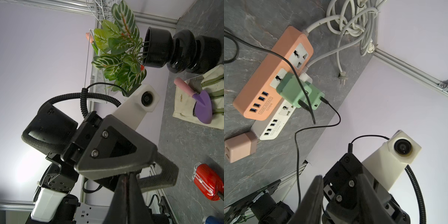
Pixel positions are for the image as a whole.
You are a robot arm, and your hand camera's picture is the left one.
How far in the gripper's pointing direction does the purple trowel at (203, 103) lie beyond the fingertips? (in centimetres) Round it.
Close to 25 centimetres.
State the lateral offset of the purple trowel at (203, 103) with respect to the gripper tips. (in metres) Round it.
Close to 0.20 metres to the right.
